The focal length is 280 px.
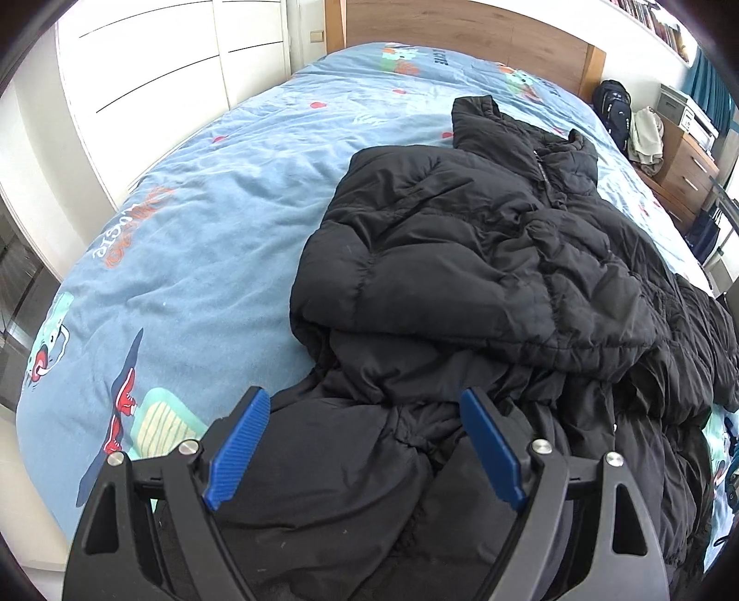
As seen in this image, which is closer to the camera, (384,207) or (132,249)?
(384,207)

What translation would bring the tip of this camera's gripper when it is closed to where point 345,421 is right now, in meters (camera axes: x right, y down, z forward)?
(-0.011, 0.026, 0.020)

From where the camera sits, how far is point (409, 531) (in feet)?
0.38

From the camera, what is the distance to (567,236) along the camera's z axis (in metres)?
0.19

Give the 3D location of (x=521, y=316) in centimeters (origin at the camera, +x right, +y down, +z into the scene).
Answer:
(9.5, 0.3, 15.5)

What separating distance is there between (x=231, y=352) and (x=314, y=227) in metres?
0.16

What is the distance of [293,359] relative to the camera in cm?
22.0

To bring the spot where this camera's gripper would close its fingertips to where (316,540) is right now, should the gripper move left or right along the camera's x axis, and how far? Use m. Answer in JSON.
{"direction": "left", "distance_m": 0.024}

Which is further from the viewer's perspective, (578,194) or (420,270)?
(578,194)

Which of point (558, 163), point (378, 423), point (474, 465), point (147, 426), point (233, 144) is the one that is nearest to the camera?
point (474, 465)

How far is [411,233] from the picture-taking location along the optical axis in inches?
8.12

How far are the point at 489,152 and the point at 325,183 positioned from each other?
0.782 ft

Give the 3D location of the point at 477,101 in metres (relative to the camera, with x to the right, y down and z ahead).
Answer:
(0.199, -0.373, 0.373)

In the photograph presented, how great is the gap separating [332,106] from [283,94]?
298mm

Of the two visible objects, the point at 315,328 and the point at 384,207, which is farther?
the point at 384,207

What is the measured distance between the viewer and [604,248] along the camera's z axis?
189 millimetres

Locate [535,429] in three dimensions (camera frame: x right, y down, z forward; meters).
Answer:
(0.108, 0.075, 0.146)

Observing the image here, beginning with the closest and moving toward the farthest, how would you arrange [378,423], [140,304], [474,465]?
[474,465], [378,423], [140,304]

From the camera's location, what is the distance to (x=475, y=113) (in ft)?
1.20

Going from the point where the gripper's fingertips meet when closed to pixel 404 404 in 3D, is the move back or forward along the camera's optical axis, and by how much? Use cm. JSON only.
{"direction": "forward", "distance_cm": 3.2}

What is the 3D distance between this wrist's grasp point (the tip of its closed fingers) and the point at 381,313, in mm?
54

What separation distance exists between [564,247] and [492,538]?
206mm

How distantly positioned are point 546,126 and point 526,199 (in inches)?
30.21

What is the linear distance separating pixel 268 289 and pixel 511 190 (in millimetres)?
247

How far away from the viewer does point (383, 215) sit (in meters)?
0.23

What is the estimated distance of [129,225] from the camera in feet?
1.13

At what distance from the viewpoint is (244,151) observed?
0.44m
